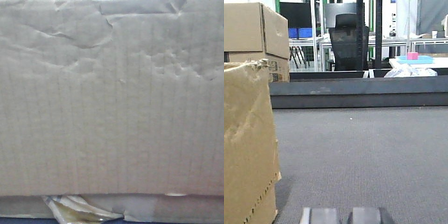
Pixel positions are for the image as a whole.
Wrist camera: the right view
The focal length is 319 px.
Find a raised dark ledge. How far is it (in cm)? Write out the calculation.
Pixel: (408, 97)
Edge pixels: (410, 77), (410, 106)
Span in pixels = 106 - 77 = 29 px
Real span ≈ 8.4 cm
Depth = focal length · real span / span in pixels = 319 · 8.4 / 29 = 92.4 cm
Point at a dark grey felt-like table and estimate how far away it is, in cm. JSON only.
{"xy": [428, 168], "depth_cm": 54.6}
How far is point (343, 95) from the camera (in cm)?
97.7
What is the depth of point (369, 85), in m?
0.965
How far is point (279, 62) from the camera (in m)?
1.037
